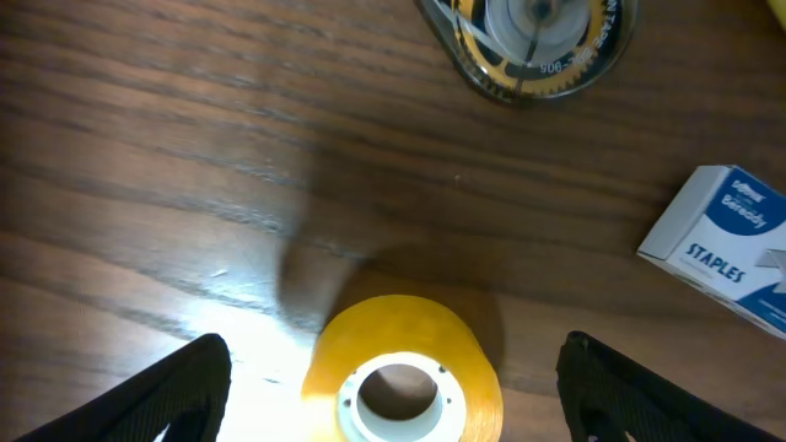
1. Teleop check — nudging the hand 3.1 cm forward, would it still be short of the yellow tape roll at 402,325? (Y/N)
N
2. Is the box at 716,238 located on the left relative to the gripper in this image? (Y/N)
N
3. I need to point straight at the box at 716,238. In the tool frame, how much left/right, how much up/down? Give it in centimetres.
8.8 cm to the right and 2.2 cm up
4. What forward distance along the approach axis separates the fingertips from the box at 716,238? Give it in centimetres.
2.3 cm
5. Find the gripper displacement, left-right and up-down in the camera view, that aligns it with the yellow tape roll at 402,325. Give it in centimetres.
0.4 cm to the right and 0.1 cm up
